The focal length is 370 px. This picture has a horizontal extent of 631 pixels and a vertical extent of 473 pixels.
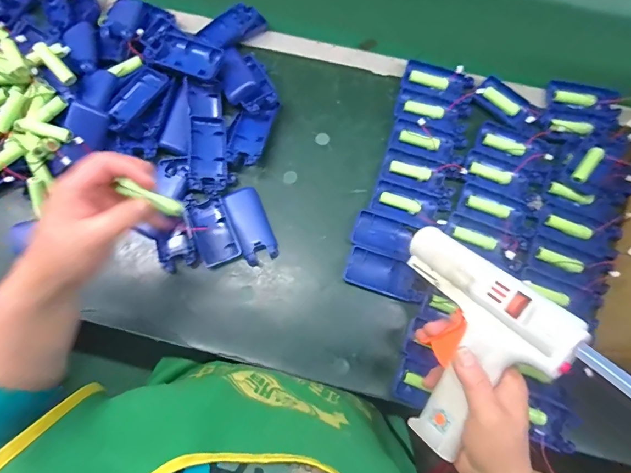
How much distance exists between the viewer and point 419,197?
18.54 inches

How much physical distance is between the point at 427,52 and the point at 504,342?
61.0 centimetres

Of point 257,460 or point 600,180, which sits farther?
point 600,180

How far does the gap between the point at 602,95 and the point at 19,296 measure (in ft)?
2.323

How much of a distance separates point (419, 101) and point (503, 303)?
297 millimetres

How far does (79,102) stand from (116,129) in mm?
50

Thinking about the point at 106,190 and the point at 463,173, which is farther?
the point at 463,173

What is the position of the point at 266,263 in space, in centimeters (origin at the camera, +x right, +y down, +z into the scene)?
(-6.0, 3.2, 45.4)

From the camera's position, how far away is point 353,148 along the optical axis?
0.496 meters

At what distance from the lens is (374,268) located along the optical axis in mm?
450

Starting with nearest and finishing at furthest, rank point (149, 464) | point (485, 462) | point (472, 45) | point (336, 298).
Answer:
point (149, 464)
point (485, 462)
point (336, 298)
point (472, 45)

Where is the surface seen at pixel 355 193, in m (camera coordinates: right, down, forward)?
(0.051, -0.055, 0.479)

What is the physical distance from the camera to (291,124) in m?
0.501

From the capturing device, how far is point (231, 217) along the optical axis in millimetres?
451

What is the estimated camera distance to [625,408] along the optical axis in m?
0.397

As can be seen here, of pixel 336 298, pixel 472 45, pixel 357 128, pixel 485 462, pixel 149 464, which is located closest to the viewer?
pixel 149 464

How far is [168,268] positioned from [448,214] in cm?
34.8

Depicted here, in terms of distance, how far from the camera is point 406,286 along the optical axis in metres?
0.446

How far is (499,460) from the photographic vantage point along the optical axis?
11.40 inches

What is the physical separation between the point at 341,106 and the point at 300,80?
6.9 cm

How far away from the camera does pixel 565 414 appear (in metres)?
0.412

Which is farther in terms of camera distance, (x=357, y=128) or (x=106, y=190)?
(x=357, y=128)

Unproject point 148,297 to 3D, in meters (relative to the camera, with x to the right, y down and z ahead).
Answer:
(-0.202, 0.074, 0.446)
